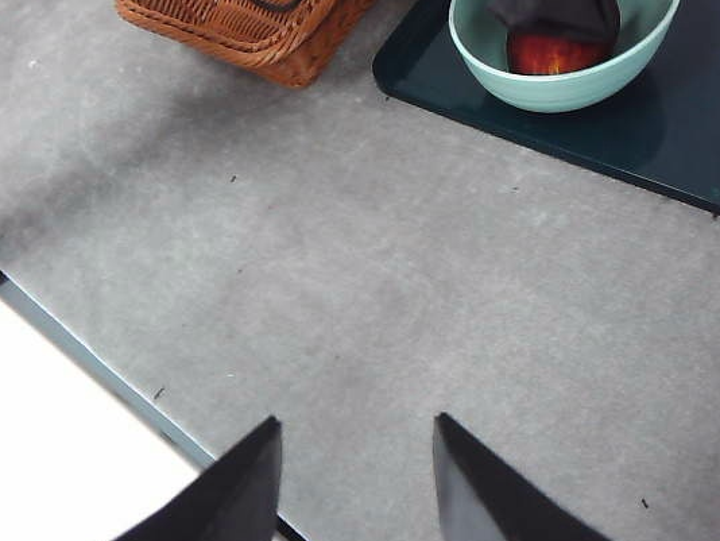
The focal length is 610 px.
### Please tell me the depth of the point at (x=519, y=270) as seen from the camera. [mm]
335

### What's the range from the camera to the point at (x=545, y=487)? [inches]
11.1

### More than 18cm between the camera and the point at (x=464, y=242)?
Yep

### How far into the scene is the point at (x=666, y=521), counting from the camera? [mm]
262

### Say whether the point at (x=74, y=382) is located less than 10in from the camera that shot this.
Nope

